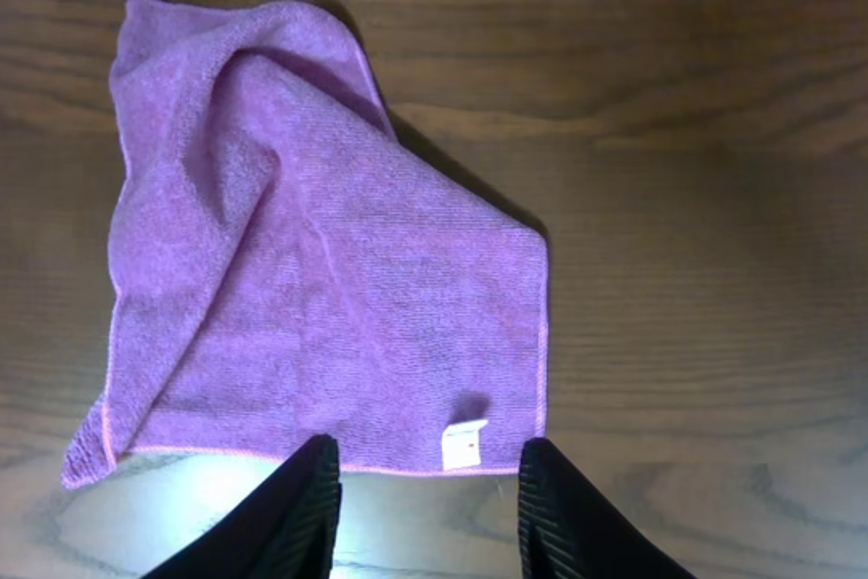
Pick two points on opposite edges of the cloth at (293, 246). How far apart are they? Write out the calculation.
Physical size ≈ 22.9 cm
Edges: (107, 244), (546, 249)
Apparent size = √((546 - 107)² + (249 - 244)²) = 439 px
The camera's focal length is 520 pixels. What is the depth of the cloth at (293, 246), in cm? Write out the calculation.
Depth = focal length × physical size / apparent size = 520 × 22.9 / 439 = 27.1 cm
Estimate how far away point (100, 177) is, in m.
0.29
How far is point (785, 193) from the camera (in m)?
0.30
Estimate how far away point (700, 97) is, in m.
0.30
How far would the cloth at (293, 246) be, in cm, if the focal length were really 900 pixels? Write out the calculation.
Depth = focal length × physical size / apparent size = 900 × 22.9 / 439 = 46.9 cm
